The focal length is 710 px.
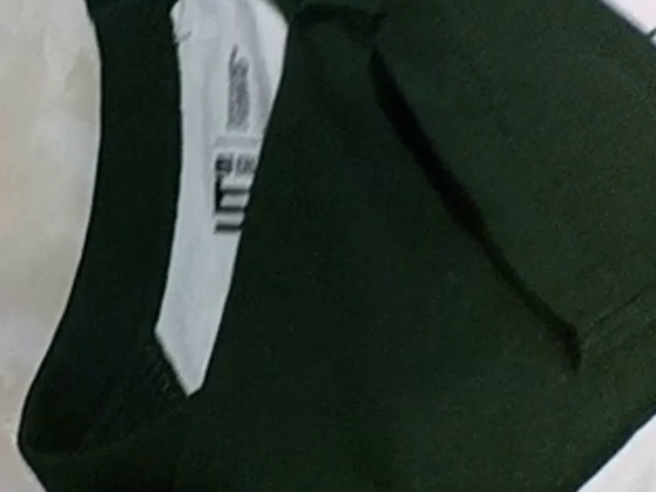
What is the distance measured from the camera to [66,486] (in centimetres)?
15.7

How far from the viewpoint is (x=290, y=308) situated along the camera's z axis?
0.182 m

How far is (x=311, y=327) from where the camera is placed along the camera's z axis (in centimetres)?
18.2

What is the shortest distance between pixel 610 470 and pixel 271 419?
0.096 meters

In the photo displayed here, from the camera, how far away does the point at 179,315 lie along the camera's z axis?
17.8cm

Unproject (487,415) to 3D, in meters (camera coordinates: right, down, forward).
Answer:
(0.042, 0.044, 0.179)

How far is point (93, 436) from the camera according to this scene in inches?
6.39

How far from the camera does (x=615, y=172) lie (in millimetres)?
192

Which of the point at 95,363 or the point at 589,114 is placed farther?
the point at 589,114

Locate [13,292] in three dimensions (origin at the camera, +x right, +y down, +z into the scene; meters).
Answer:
(-0.083, 0.013, 0.176)

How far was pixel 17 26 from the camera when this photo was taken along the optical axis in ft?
0.644

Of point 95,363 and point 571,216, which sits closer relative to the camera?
point 95,363

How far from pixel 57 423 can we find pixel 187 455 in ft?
0.107

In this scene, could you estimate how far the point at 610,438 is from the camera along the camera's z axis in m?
0.180

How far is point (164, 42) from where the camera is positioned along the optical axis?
0.197 meters

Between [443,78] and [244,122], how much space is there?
56mm

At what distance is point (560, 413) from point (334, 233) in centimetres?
7.7

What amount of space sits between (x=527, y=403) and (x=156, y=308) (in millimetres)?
99

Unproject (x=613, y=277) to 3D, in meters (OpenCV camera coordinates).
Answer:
(0.078, 0.010, 0.186)

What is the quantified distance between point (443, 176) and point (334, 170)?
0.097 feet
